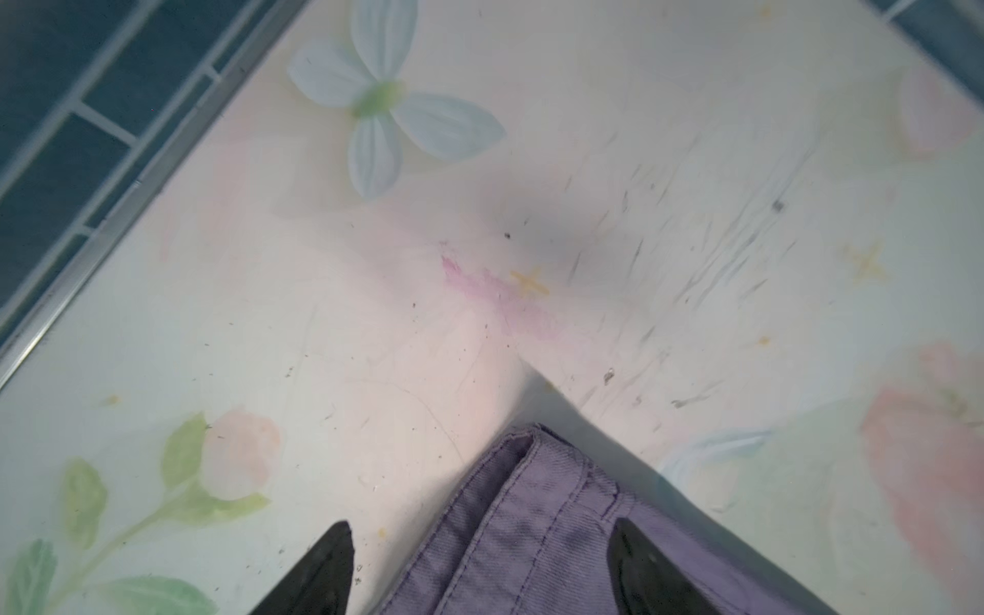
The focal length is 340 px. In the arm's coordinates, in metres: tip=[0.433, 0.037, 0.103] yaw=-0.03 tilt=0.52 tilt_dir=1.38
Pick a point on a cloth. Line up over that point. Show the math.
Cloth: pixel (510, 554)
Spot straight below the gripper: (469, 426)
Gap right in the picture ≈ 0.021 m
Gap up in the picture ≈ -0.058 m
Picture right, in the arm's axes = (cos(yaw), sin(yaw)) = (cos(-0.03), sin(-0.03)) = (1.000, -0.030)
Picture up, in the arm's axes = (-sin(yaw), cos(yaw)) = (0.030, 1.000)
Move = gap right × picture right + gap up × picture up = 0.021 × (1.000, -0.030) + (-0.058) × (0.030, 1.000) = (0.019, -0.059) m
Goal = tip + move = (0.433, 0.037) + (0.019, -0.059) = (0.452, -0.022) m
Length of the move = √(0.019² + (-0.059)²) = 0.062 m
Lined up to begin with (within 0.02 m)? 0.062 ≥ 0.02, so no
